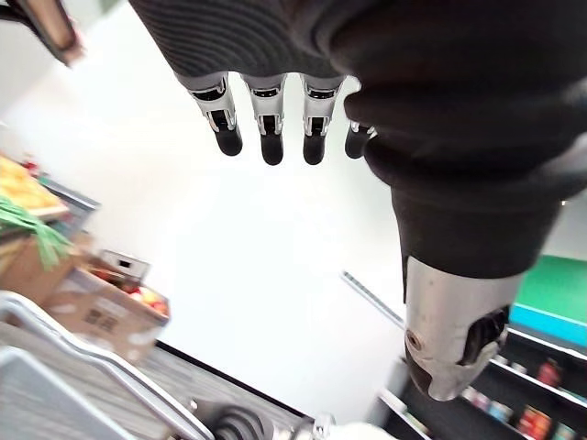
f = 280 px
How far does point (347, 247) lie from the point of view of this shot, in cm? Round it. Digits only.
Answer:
216
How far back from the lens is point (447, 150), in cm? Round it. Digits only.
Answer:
6
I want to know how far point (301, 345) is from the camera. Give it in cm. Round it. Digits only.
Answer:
206
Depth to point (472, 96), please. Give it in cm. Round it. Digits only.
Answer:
5
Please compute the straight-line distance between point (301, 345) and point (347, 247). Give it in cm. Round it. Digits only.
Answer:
81
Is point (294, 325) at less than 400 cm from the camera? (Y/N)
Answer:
Y
